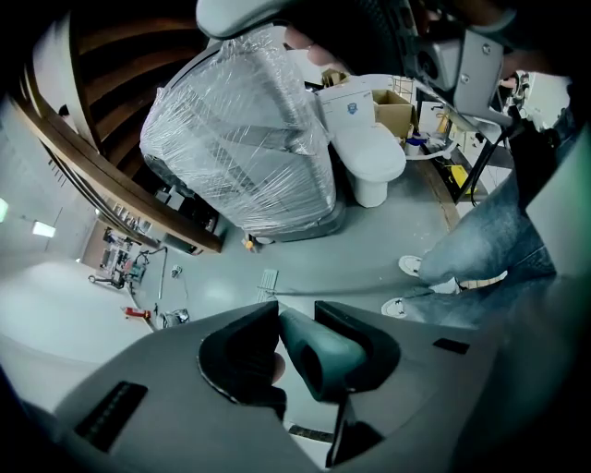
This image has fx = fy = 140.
Along the camera's viewing axis, the spot at x=239, y=284 is 122.2 centimeters out.
Along the camera's viewing axis, the spot at x=235, y=248 is 142.1 centimeters out.
Along the camera's viewing axis, the spot at x=257, y=294 is 111.8 centimeters out.
Along the camera's viewing axis, the spot at x=346, y=110 is 75.8 centimeters out.
Along the camera's viewing axis, the spot at x=185, y=288 is 148.3 centimeters out.
